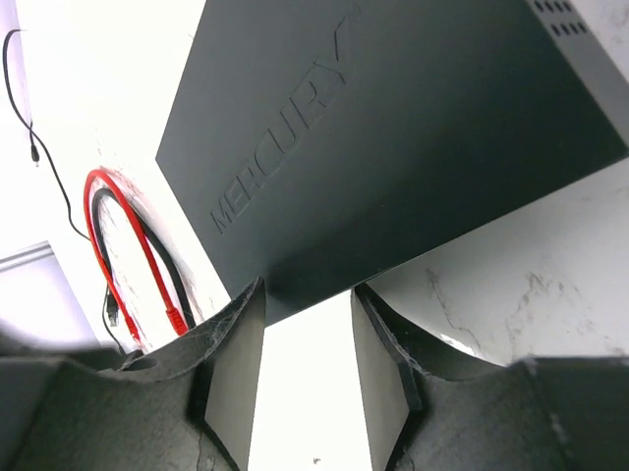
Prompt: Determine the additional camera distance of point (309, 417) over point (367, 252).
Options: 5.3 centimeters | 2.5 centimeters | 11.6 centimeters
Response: 11.6 centimeters

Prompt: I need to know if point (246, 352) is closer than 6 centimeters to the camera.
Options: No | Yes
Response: No

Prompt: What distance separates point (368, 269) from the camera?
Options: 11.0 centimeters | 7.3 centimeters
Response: 11.0 centimeters

